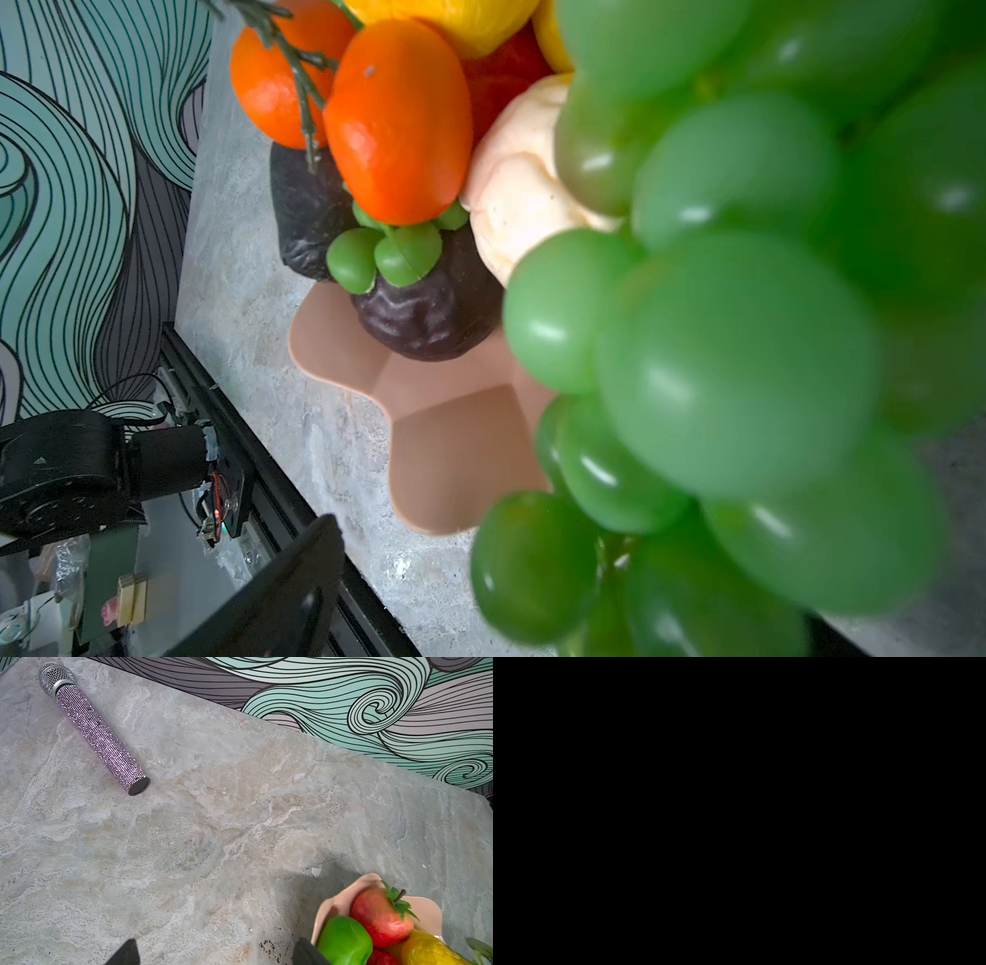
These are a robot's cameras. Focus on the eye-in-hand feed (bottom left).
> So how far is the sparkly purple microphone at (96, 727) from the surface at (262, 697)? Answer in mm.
344 millimeters.
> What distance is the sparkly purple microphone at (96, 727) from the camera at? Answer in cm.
29.1 centimeters.
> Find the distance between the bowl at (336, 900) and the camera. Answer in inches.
11.5 inches.
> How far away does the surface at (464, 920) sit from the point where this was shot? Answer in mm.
440 millimeters.
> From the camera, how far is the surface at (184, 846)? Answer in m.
0.301 meters.
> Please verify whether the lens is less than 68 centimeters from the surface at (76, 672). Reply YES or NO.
YES.
